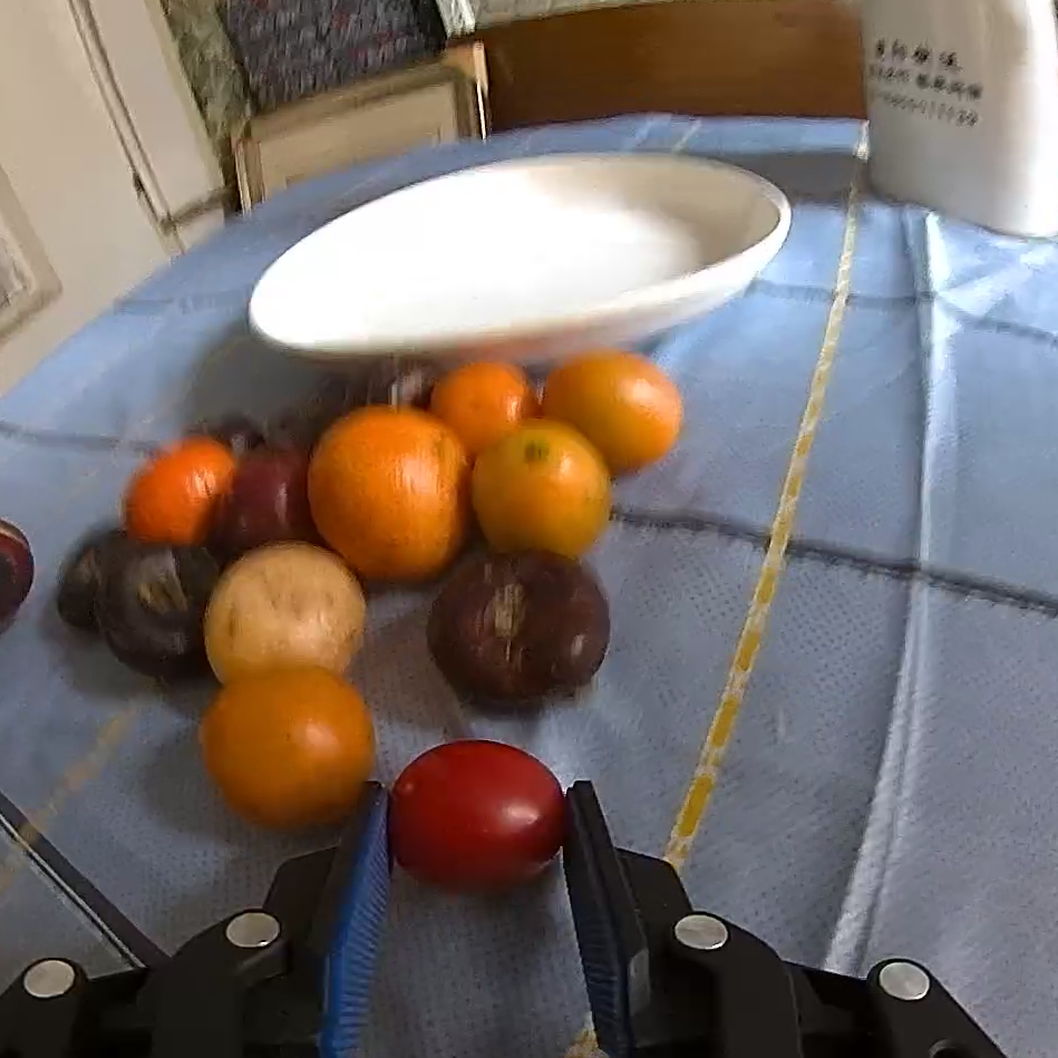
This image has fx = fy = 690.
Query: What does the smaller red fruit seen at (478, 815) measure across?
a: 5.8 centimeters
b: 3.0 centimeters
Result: b
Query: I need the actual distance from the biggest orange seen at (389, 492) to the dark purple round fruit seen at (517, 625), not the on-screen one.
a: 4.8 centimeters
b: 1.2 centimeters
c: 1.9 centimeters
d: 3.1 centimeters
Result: a
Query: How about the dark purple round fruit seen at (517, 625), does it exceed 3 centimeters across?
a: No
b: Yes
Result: b
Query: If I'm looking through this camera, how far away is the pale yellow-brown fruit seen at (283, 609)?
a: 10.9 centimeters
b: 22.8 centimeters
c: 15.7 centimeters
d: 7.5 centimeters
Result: c
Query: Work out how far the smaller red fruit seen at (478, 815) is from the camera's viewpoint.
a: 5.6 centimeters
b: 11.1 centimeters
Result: b
